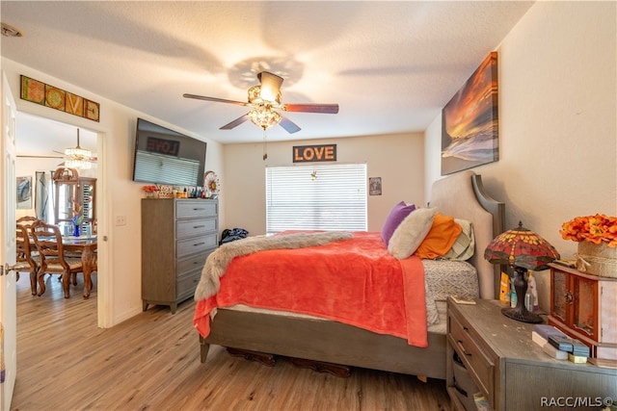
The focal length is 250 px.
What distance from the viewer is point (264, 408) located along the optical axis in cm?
164

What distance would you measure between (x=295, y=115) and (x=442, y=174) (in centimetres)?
197

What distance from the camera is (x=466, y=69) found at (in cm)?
219

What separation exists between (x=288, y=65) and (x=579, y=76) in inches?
70.6

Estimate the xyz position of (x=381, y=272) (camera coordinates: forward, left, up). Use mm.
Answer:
(1757, -503, -466)

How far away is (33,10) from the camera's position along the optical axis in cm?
148

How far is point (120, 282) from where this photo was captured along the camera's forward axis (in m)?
2.90

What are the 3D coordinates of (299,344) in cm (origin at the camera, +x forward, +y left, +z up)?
(188, 7, -103)

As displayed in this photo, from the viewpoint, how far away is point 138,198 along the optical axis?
3.18 meters

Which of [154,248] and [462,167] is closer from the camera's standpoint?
[462,167]

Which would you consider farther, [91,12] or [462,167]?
[462,167]

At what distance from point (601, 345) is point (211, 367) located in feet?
7.62

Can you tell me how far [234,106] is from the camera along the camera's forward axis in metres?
2.95

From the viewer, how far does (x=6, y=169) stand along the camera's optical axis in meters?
1.49

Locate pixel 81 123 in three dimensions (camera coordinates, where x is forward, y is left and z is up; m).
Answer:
(2.53, 2.25, 0.81)

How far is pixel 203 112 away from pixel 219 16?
5.88ft

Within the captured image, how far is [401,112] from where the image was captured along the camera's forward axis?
3205mm

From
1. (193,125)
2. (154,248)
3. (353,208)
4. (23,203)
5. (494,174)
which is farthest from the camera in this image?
(23,203)

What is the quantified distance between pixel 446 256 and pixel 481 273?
0.23 meters

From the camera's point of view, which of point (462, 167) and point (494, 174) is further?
point (462, 167)

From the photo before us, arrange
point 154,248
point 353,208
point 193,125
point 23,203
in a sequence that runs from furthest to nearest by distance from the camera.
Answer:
1. point 23,203
2. point 353,208
3. point 193,125
4. point 154,248

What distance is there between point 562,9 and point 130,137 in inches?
153

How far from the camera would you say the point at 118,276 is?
2883 millimetres
